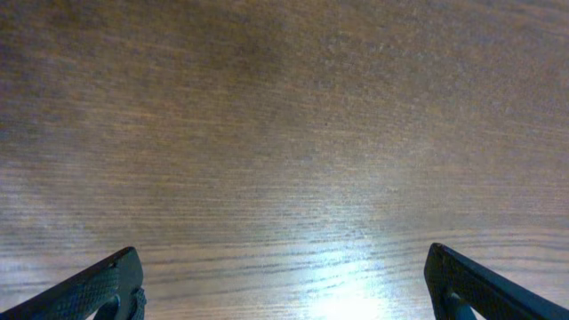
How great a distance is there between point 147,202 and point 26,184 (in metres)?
0.048

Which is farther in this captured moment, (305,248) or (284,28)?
(305,248)

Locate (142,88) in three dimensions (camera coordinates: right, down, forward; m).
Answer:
(-0.062, -0.031, 0.124)

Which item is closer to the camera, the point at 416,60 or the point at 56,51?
the point at 56,51

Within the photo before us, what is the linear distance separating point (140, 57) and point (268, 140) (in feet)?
0.218

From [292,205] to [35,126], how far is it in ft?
0.391

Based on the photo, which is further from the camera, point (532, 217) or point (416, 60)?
point (532, 217)

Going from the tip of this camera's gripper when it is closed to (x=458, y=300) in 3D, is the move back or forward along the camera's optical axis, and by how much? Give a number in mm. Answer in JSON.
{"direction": "back", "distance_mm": 17}

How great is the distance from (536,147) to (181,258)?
234 mm

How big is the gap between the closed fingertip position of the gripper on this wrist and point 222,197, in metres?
0.060

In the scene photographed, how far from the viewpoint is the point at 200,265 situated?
0.150 metres

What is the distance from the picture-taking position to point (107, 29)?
116 millimetres

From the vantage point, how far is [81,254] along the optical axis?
0.134 metres

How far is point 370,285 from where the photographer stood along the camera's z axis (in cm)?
18.3

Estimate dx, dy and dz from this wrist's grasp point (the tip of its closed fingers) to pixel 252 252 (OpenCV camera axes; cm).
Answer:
(-1.7, 1.6, 6.1)

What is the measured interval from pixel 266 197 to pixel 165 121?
0.061 metres

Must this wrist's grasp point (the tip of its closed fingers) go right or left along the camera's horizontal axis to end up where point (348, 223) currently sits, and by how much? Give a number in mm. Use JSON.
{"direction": "right", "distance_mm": 37}

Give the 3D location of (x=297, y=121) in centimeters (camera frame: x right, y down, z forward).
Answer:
(0.6, -2.0, 14.5)

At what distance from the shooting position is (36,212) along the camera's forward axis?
125 mm

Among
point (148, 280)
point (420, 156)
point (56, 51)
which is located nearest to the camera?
point (56, 51)

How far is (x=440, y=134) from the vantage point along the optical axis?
0.556 feet

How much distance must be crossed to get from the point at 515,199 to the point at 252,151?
7.38 inches

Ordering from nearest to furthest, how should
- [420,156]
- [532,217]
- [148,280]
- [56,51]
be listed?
[56,51], [148,280], [420,156], [532,217]

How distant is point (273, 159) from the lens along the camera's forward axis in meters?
0.147

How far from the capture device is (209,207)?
0.144m

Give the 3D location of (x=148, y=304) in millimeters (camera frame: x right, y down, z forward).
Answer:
(-71, 74, 148)

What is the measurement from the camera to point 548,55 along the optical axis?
0.578 feet
